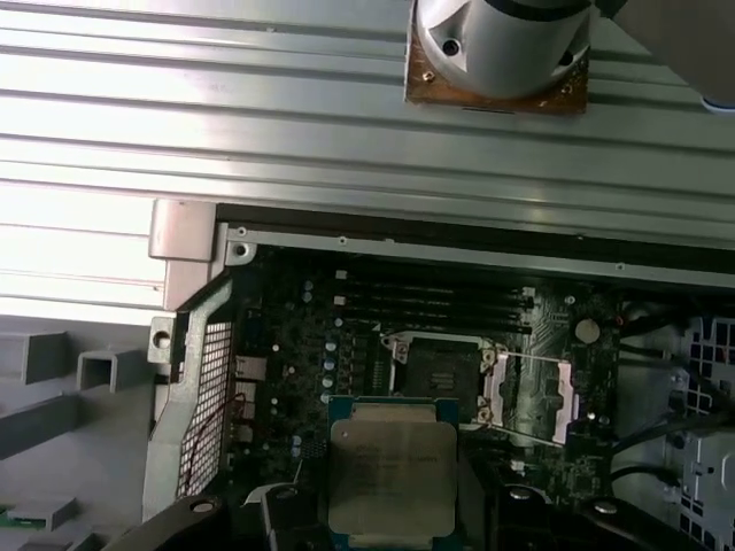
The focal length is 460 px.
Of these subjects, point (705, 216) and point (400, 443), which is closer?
point (400, 443)

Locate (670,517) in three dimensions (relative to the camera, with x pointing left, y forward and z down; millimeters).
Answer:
(-254, 375, 198)

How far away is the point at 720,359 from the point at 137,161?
1.653 ft

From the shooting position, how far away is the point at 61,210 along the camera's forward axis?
0.399 m

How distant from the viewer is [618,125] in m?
0.402

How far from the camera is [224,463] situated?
337mm

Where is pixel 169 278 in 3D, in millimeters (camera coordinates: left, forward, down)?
(98, 227, -1)

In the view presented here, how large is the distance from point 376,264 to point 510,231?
0.531 ft

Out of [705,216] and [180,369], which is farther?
[705,216]

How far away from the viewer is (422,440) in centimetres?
15.0

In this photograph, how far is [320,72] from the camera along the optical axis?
406 millimetres

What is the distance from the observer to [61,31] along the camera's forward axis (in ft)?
1.339

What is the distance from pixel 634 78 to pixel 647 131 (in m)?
0.049

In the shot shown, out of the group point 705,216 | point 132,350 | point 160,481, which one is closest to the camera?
point 160,481

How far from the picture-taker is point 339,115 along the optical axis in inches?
15.88

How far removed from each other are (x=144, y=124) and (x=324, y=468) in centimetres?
37.4

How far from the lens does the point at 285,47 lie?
40.7 centimetres

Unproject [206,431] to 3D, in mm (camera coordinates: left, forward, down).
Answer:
(103, 295, 98)

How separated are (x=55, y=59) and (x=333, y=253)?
1.175 ft

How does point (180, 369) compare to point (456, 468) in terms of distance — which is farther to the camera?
point (180, 369)

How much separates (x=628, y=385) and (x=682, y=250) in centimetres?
20.0

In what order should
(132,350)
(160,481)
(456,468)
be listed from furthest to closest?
(132,350) → (160,481) → (456,468)

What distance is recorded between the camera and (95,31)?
0.408 m
